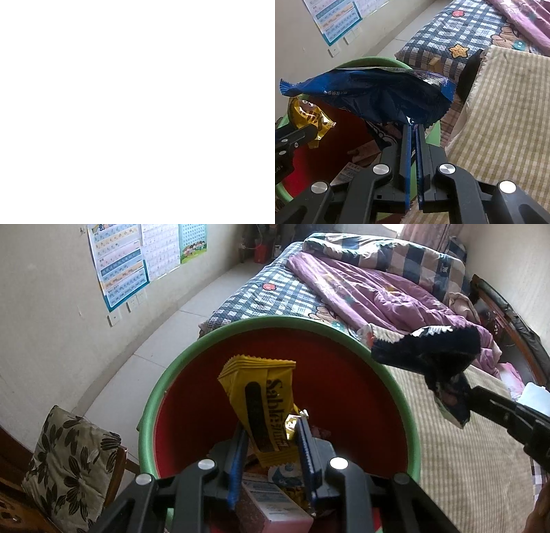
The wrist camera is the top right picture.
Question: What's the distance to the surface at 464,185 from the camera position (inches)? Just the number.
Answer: 3

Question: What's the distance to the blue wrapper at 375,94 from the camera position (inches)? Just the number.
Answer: 5

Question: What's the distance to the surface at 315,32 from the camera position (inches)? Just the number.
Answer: 48

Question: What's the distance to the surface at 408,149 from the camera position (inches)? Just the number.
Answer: 4

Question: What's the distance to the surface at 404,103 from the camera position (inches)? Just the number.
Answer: 5

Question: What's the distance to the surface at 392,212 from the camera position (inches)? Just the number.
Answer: 3

